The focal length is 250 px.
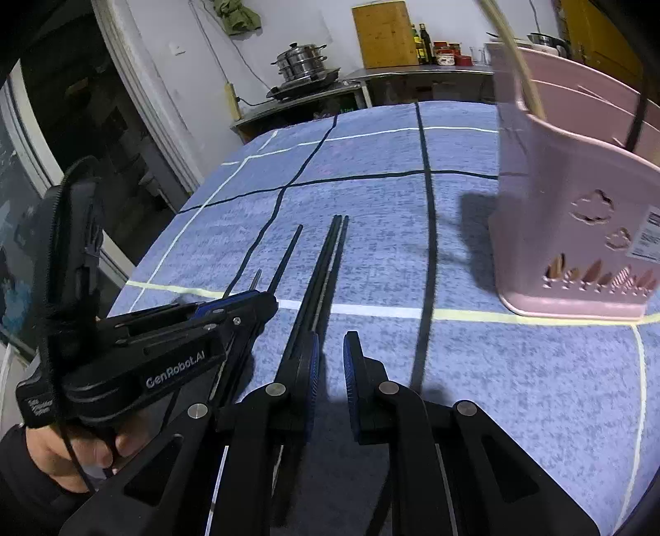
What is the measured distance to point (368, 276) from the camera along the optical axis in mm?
172

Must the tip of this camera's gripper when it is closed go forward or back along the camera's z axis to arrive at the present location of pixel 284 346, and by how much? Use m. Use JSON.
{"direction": "forward", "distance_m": 0.028}

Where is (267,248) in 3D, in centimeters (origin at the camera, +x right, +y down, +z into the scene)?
(-5.6, -2.7, 22.9)

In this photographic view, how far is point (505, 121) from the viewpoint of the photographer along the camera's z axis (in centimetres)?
9.0

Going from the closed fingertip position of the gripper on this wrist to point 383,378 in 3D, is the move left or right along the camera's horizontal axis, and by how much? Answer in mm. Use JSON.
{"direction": "right", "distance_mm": 19}

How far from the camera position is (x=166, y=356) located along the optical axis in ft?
0.278

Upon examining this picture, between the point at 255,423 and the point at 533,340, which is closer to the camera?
the point at 255,423

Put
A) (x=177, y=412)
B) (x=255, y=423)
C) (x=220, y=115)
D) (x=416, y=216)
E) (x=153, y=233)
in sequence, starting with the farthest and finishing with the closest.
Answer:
(x=153, y=233), (x=220, y=115), (x=416, y=216), (x=177, y=412), (x=255, y=423)

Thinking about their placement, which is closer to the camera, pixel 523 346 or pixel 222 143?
pixel 523 346

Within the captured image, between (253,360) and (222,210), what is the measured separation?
9.40 inches

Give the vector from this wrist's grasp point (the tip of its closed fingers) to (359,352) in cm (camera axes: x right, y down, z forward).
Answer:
(1.2, -0.6, -3.0)

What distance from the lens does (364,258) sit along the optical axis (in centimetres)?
18.3

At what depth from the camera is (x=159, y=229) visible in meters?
2.297

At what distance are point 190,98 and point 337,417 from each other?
1.372 metres

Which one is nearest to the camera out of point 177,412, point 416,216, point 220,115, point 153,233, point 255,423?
point 255,423

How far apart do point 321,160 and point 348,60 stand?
136.3 cm

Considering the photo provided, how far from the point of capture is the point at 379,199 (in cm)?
22.4

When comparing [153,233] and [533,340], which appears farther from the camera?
[153,233]

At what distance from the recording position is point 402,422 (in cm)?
6.2

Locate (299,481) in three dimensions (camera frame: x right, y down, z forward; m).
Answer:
(-0.015, 0.106, 0.100)

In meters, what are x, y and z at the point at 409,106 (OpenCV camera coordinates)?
(0.153, -0.320, 0.381)

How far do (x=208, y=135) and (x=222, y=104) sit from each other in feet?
0.661

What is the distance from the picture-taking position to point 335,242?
204 mm

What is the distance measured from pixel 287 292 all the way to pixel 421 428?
5.65 inches

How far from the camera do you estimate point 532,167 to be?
0.070 metres

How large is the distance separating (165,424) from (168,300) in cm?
13.5

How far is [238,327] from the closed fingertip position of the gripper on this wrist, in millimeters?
58
